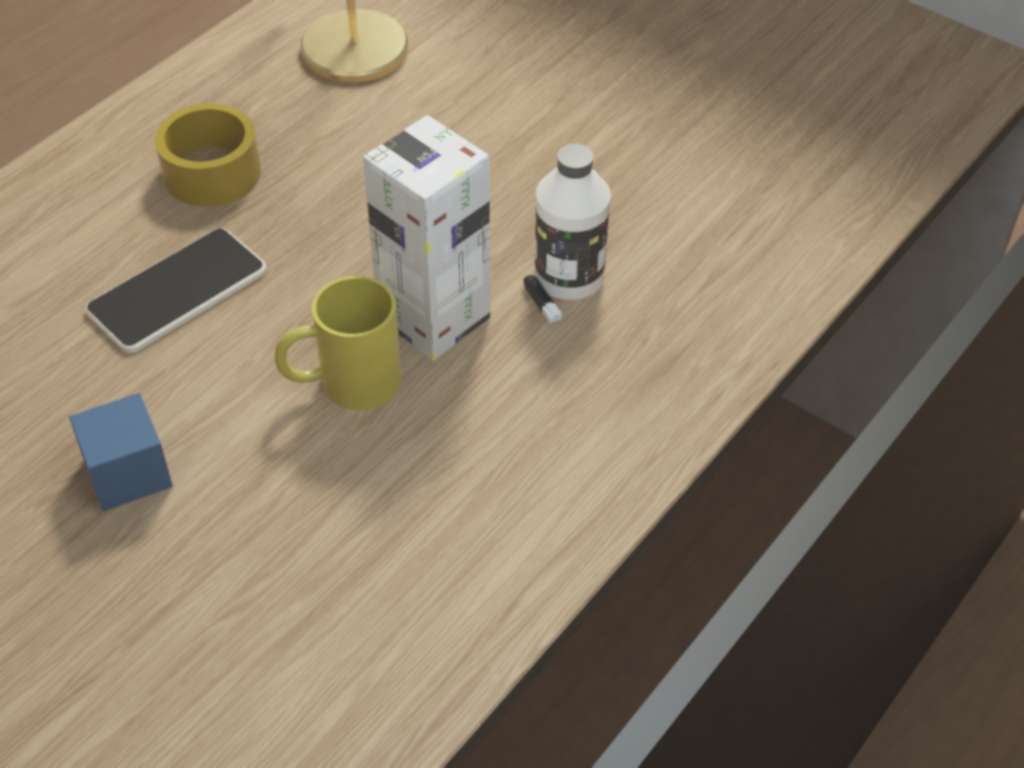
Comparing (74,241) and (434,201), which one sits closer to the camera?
(434,201)

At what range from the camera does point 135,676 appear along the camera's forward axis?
1.099 meters

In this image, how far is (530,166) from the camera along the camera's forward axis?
4.795 ft

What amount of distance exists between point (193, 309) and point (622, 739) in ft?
2.093

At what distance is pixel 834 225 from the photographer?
141.1 cm

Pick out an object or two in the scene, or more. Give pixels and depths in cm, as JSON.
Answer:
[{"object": "cube", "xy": [121, 451], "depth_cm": 115.9}, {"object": "plug", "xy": [541, 298], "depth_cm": 132.9}]

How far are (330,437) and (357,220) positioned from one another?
0.851 feet

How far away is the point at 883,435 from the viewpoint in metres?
1.005

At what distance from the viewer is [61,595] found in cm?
114.3

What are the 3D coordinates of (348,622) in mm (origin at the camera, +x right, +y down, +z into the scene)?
(-123, 179, 1129)

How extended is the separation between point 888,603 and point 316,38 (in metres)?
0.809

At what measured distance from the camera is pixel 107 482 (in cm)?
117.0

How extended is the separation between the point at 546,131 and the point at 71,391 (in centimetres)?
53.1

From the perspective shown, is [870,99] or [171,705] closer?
[171,705]

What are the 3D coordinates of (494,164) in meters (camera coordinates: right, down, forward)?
(-0.017, -0.214, 1.463)

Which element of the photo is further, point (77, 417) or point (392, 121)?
point (392, 121)

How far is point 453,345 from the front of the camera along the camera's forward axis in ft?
4.294

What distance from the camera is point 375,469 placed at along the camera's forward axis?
1.222 meters
